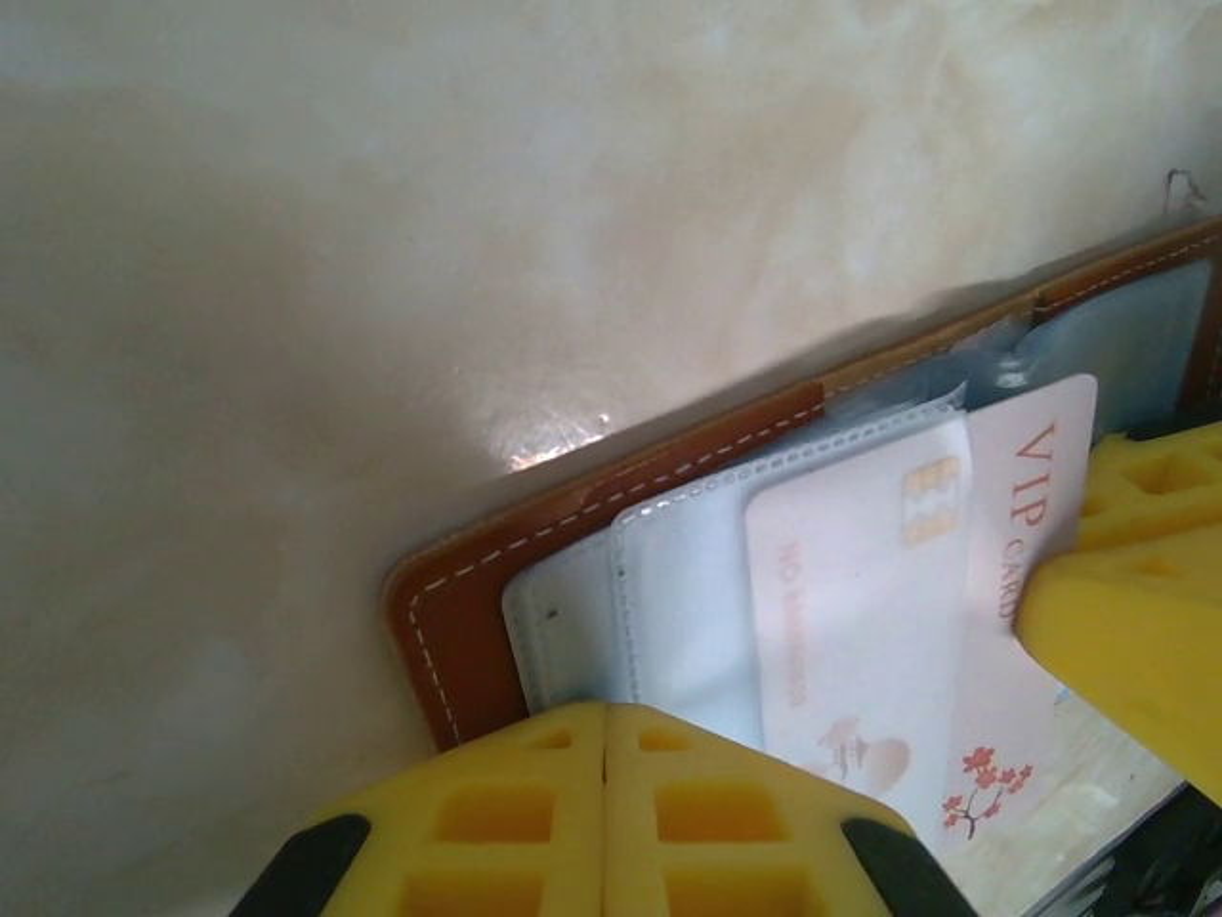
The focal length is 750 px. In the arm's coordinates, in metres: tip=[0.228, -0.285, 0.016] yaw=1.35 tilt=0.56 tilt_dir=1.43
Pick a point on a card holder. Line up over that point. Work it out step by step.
Card holder: pixel (449, 633)
Going straight down, the gripper lands at: (587, 718)
Gap right in the picture: about -0.018 m
Gap up in the picture: about 0.022 m
Picture right, in the arm's axes = (cos(yaw), sin(yaw)) = (cos(1.35), sin(1.35)) = (0.219, 0.976)
Picture up, in the arm's axes = (-sin(yaw), cos(yaw)) = (-0.976, 0.219)
Move = gap right * picture right + gap up * picture up = -0.018 * (0.219, 0.976) + 0.022 * (-0.976, 0.219) = (-0.025, -0.013) m
Target = tip + move = (0.228, -0.285) + (-0.025, -0.013) = (0.203, -0.298) m
Length of the move = sqrt((-0.025)^2 + (-0.013)^2) = 0.028 m
Lined up already (within 0.02 m)? 0.028 >= 0.02, so no
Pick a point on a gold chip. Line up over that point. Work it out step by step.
Gold chip: pixel (930, 501)
Going straight down, the gripper lands at: (587, 718)
Gap right in the picture: about 0.043 m
Gap up in the picture: about 0.026 m
Picture right, in the arm's axes = (cos(yaw), sin(yaw)) = (cos(1.35), sin(1.35)) = (0.219, 0.976)
Picture up, in the arm's axes = (-sin(yaw), cos(yaw)) = (-0.976, 0.219)
Move = gap right * picture right + gap up * picture up = 0.043 * (0.219, 0.976) + 0.026 * (-0.976, 0.219) = (-0.016, 0.048) m
Target = tip + move = (0.228, -0.285) + (-0.016, 0.048) = (0.212, -0.237) m
Length of the move = sqrt((-0.016)^2 + 0.048^2) = 0.051 m
Lined up already (within 0.02 m)? 0.051 >= 0.02, so no
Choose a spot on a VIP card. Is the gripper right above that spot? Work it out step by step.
VIP card: pixel (1032, 497)
Going straight down, the gripper lands at: (587, 718)
Gap right in the picture: about 0.062 m
Gap up in the picture: about 0.023 m
Picture right, in the arm's axes = (cos(yaw), sin(yaw)) = (cos(1.35), sin(1.35)) = (0.219, 0.976)
Picture up, in the arm's axes = (-sin(yaw), cos(yaw)) = (-0.976, 0.219)
Move = gap right * picture right + gap up * picture up = 0.062 * (0.219, 0.976) + 0.023 * (-0.976, 0.219) = (-0.009, 0.066) m
Target = tip + move = (0.228, -0.285) + (-0.009, 0.066) = (0.219, -0.219) m
Length of the move = sqrt((-0.009)^2 + 0.066^2) = 0.067 m
Lined up (within 0.02 m)? 0.067 >= 0.02, so no
